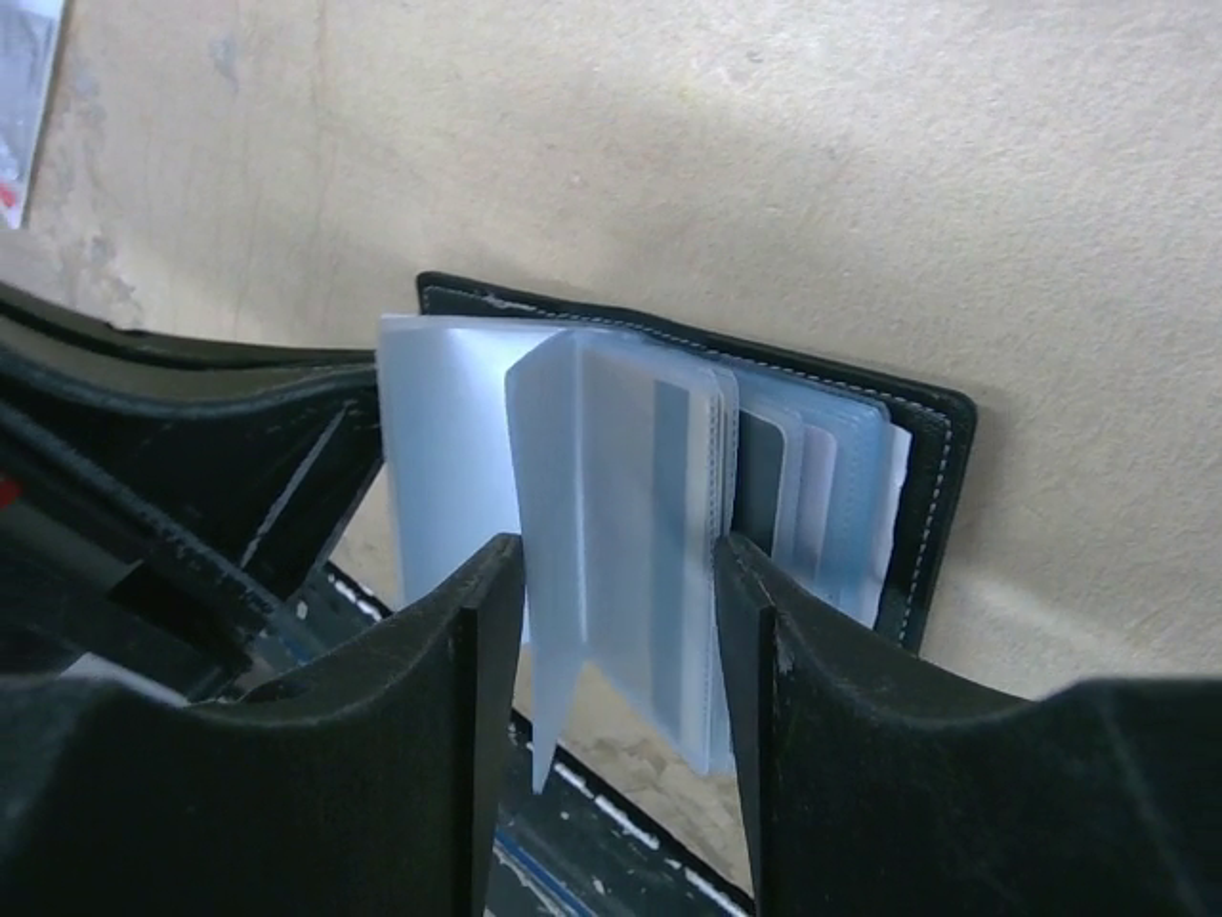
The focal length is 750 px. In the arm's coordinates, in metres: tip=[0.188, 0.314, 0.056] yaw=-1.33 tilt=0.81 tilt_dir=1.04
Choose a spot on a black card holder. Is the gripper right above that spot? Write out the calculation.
Black card holder: at (940, 415)
Where the gripper would land: (665, 519)
Gap right in the picture ≈ 0.048 m
Gap up in the picture ≈ 0.026 m
Picture right, in the arm's axes = (cos(yaw), sin(yaw)) = (cos(-1.33), sin(-1.33)) = (0.238, -0.971)
Picture up, in the arm's axes = (-sin(yaw), cos(yaw)) = (0.971, 0.238)
Move = gap right × picture right + gap up × picture up = 0.048 × (0.238, -0.971) + 0.026 × (0.971, 0.238) = (0.037, -0.040) m
Target = tip + move = (0.188, 0.314) + (0.037, -0.040) = (0.225, 0.274) m
Length of the move = √(0.037² + (-0.040)²) = 0.054 m
Lined up (within 0.02 m)? 0.054 ≥ 0.02, so no
